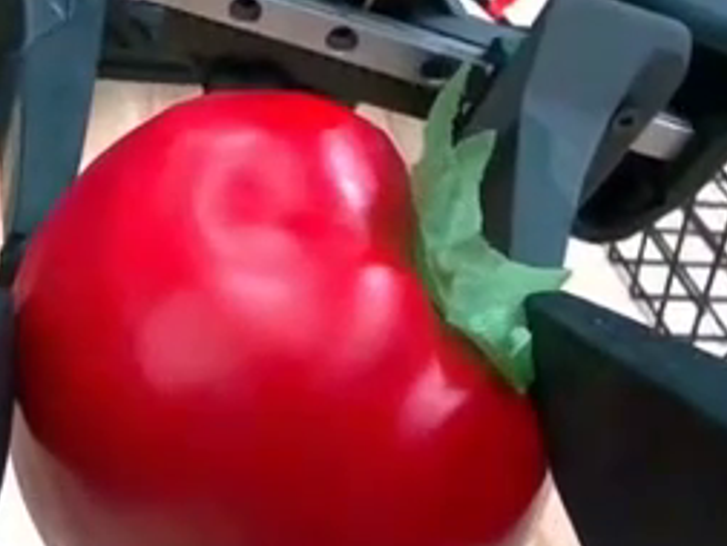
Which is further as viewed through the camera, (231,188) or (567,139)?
(567,139)

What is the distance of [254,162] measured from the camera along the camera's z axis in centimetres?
9.9

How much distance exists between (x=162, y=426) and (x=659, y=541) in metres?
0.047

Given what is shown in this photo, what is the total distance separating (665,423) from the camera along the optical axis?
0.091 m

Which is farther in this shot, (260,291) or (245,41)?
(245,41)

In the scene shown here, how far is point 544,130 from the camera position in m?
0.158

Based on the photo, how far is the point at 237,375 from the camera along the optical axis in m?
0.090

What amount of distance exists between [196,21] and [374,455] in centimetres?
11.4

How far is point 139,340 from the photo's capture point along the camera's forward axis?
0.092 meters

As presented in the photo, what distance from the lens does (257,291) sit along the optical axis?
0.092 m

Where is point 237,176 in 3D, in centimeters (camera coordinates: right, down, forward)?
(-1.4, -1.0, 9.8)

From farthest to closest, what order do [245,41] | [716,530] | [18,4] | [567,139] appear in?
[245,41]
[567,139]
[18,4]
[716,530]

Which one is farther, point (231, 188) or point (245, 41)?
point (245, 41)

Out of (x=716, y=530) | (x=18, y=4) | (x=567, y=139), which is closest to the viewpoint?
(x=716, y=530)

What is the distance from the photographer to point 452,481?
0.318 ft

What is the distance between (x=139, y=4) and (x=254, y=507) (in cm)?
11.5

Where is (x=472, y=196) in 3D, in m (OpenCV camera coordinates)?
(0.011, -0.008, 0.105)

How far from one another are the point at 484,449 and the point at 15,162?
0.070 m

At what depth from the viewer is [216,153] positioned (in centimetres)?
9.9

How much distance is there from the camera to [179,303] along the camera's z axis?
92 mm

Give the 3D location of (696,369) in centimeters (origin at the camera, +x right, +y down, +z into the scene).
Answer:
(3.0, 0.8, 9.2)

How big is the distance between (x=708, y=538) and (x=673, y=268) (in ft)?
1.290

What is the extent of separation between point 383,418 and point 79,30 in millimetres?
76
